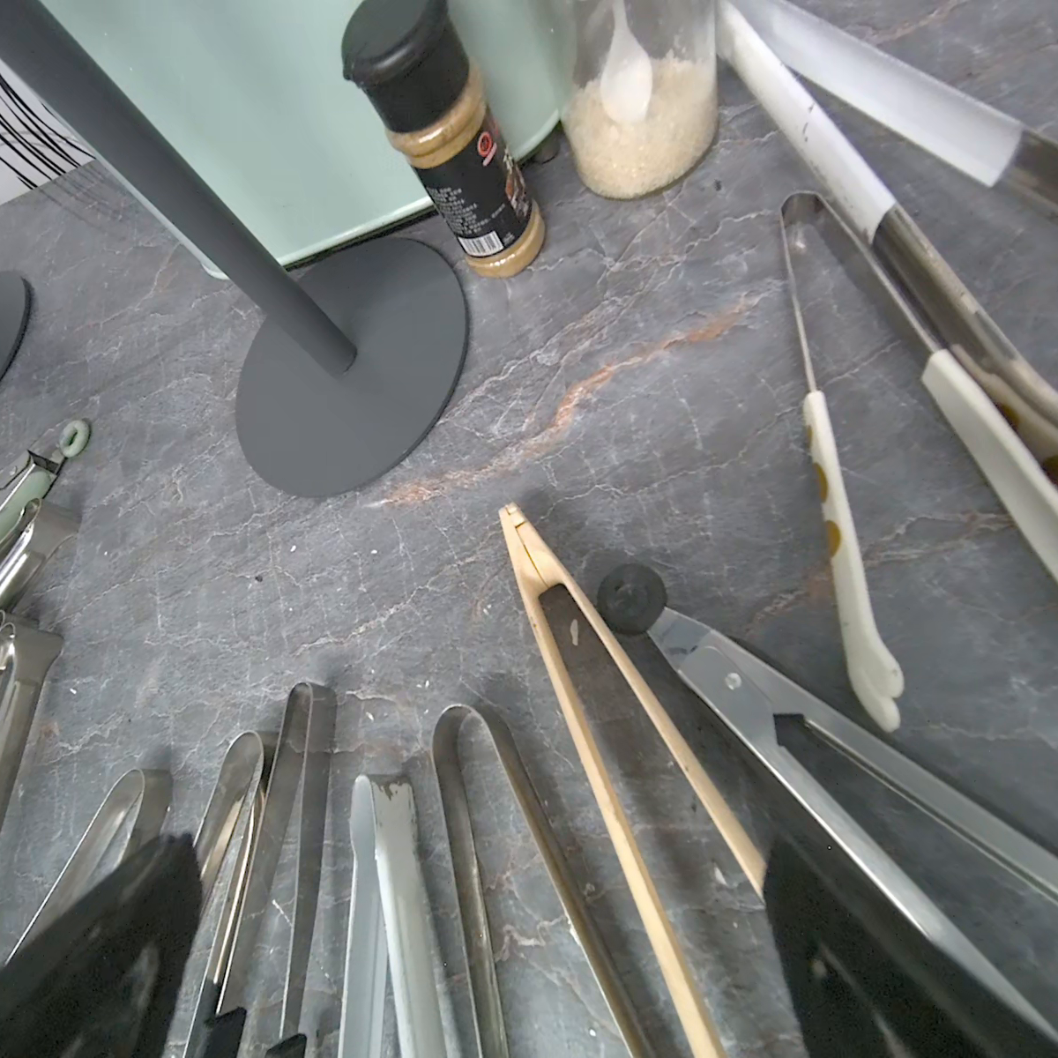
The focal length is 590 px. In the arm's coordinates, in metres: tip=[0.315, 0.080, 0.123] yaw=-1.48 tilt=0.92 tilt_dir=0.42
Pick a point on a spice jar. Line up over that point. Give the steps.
Spice jar: at (411, 68)
Spot straight below the gripper: (604, 831)
Offset right in the image ~ -0.030 m
Offset up in the image ~ 0.215 m
Image right, in the arm's axes = (cos(yaw), sin(yaw)) = (cos(-1.48), sin(-1.48)) = (0.091, -0.996)
Image up, in the arm's axes = (-sin(yaw), cos(yaw)) = (0.996, 0.091)
Move = offset right * image right + offset up * image up = -0.030 * (0.091, -0.996) + 0.215 * (0.996, 0.091) = (0.211, 0.049) m
New position = tip + move = (0.315, 0.080) + (0.211, 0.049) = (0.526, 0.129) m
Distance to move = sqrt(0.211**2 + 0.049**2) = 0.217 m
Already lined up (within 0.02 m)? 0.217 >= 0.02, so no
